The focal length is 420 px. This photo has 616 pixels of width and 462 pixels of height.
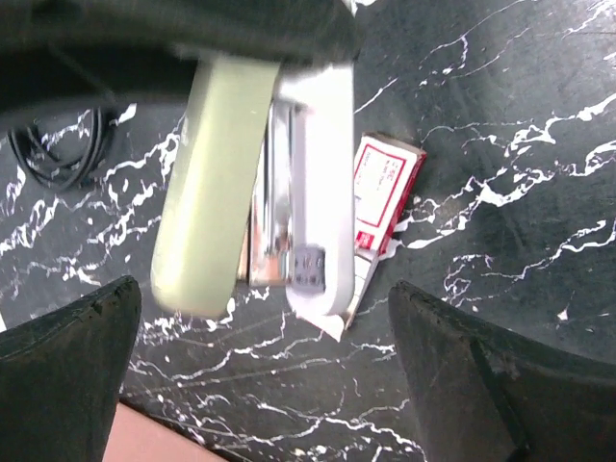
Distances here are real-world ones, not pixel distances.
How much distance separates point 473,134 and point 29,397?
232mm

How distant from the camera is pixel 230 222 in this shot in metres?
0.10

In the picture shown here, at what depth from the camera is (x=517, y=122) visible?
0.23 metres

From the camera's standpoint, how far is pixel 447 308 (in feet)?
0.37

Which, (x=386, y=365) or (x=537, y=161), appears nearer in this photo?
(x=537, y=161)

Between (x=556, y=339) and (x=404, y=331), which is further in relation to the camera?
(x=556, y=339)

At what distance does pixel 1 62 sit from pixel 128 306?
0.256 feet

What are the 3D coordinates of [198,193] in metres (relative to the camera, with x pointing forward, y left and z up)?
(0.098, 0.026, 0.009)

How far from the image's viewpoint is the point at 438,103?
24.1 cm

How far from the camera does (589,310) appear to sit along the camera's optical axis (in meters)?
0.23

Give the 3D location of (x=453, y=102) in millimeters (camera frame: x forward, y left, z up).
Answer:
(237, -80, 71)

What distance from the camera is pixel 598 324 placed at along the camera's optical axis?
9.00 inches

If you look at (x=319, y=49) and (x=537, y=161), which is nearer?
(x=319, y=49)

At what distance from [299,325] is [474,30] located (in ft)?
0.71

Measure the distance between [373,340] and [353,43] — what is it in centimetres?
21.2

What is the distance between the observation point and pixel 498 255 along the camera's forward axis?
242 mm

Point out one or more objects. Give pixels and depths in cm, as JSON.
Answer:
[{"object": "stapler", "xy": [325, 192], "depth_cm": 11.9}, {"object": "metal channel", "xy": [279, 192], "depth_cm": 11.5}]

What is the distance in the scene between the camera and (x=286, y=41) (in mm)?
105
